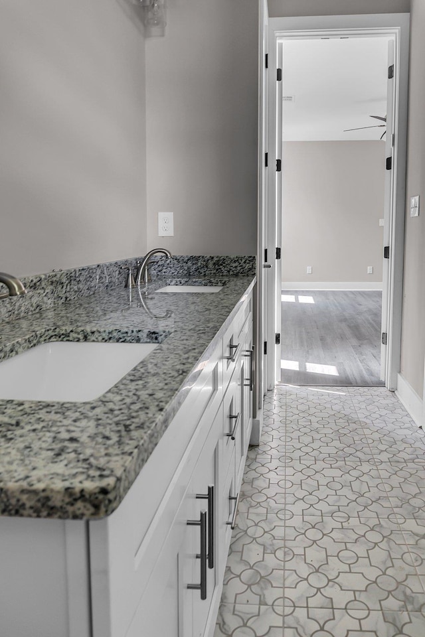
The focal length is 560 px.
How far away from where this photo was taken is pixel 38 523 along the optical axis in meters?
0.47

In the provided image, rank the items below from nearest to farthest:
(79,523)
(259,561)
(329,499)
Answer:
(79,523), (259,561), (329,499)

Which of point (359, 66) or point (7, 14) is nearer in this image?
point (7, 14)

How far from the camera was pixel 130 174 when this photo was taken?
2.45m

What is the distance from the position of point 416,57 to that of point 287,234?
20.7ft

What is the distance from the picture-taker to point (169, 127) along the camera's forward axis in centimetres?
265

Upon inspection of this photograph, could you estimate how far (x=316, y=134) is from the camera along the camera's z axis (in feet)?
28.7

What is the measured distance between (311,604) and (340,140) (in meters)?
8.57

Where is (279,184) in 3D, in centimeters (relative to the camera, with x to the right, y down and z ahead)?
(43, -86, 358)

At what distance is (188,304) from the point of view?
1.61 m

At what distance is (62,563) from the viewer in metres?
0.47

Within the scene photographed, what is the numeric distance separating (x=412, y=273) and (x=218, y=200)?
50.9 inches

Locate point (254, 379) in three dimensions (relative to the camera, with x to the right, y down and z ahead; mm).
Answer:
(205, 295, 2709)

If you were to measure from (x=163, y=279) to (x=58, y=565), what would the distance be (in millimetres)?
2175

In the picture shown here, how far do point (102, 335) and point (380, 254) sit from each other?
28.4 feet

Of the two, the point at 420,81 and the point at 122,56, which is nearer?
the point at 122,56

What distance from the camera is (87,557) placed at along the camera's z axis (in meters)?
0.47

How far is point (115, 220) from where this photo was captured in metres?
2.26

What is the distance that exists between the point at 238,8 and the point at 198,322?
6.33 ft

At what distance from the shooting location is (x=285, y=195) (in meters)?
9.26

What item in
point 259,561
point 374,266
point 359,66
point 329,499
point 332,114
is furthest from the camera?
point 374,266

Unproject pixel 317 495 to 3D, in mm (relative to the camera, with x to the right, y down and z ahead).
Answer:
(415, 703, 2213)

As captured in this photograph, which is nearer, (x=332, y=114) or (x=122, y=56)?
(x=122, y=56)
